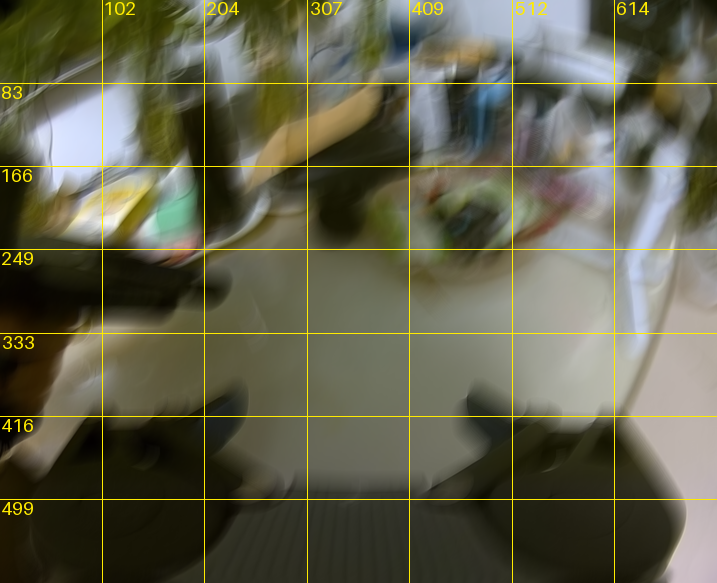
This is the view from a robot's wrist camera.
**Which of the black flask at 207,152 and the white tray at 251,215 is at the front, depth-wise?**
The black flask.

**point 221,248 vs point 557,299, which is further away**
Point 221,248.

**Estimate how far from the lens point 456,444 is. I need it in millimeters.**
221 mm.

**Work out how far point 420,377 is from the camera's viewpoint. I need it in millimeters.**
263 mm.

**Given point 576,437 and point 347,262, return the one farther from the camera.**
Point 347,262.

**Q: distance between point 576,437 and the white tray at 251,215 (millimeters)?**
458 mm.

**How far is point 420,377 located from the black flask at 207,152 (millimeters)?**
349 mm.

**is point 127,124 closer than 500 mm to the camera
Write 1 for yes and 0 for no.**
0

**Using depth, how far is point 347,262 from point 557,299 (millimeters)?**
235 mm.

